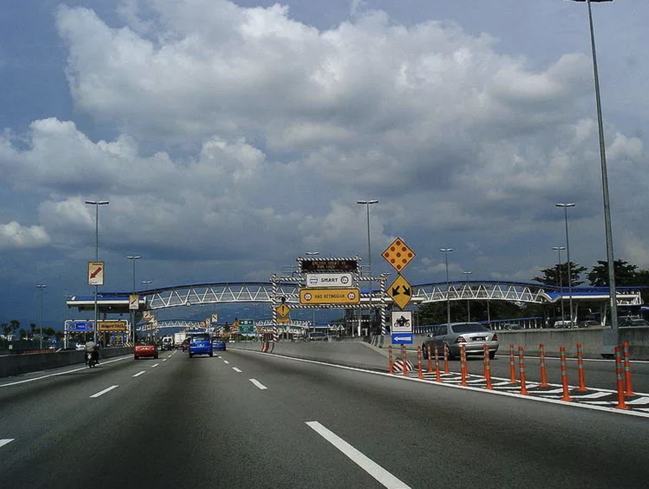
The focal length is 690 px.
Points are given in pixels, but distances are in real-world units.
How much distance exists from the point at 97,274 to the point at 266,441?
44.8 meters

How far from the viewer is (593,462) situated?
7.48 meters

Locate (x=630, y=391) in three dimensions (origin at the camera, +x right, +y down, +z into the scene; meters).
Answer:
(5.85, 2.81, 13.24)

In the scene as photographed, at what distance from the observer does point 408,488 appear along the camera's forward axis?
659 cm

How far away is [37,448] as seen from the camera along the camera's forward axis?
30.6ft

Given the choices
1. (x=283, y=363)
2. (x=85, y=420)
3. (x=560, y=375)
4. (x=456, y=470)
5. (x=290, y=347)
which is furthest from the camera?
(x=290, y=347)

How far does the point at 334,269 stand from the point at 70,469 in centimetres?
4545

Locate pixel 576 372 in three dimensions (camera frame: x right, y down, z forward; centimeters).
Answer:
(715, 363, 1964)

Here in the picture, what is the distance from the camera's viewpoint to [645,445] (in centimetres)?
826

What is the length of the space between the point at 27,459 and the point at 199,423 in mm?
3286

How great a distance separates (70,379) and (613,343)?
63.4ft

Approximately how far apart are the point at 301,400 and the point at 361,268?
132ft

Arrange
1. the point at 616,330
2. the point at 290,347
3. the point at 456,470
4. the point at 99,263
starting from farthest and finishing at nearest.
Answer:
the point at 99,263, the point at 290,347, the point at 616,330, the point at 456,470

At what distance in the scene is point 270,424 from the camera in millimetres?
11028

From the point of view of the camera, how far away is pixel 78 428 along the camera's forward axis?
1118cm

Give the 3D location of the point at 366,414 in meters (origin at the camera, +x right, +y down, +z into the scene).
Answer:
(0.72, 2.89, 11.81)

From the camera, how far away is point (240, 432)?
10274mm

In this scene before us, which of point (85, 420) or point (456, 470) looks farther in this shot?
point (85, 420)

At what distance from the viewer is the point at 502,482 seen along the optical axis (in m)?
6.75

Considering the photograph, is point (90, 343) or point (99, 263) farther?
point (99, 263)

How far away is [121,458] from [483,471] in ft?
14.2

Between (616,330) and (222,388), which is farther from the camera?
(616,330)

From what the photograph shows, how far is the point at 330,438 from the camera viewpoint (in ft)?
30.9
